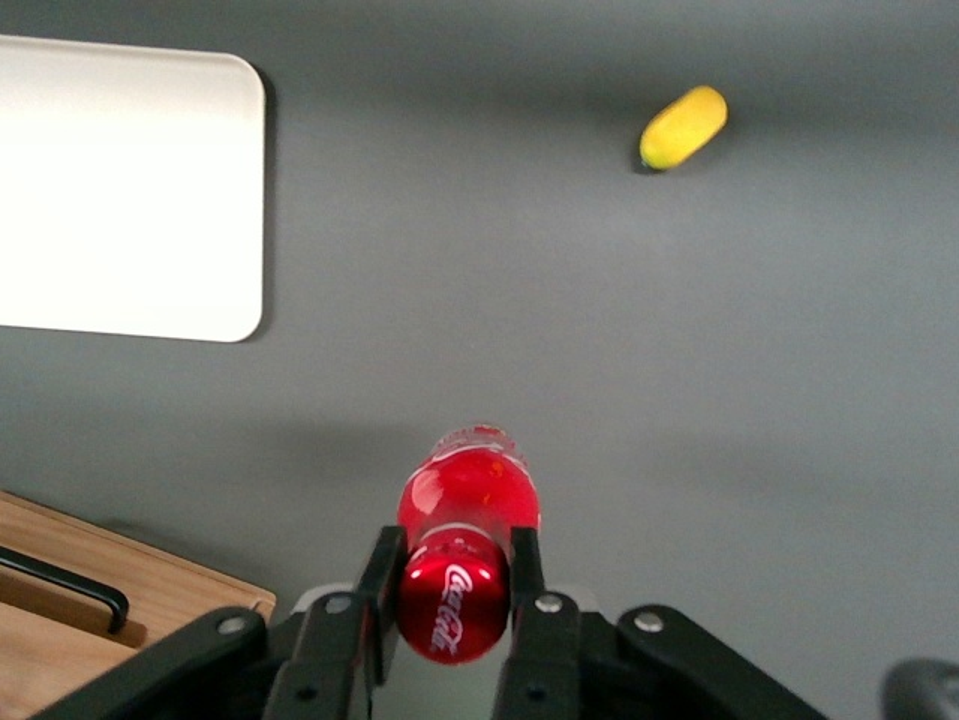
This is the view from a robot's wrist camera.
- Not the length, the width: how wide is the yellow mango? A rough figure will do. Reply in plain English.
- Around 0.05 metres across.
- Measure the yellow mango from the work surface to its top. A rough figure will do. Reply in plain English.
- It's 0.05 metres tall.
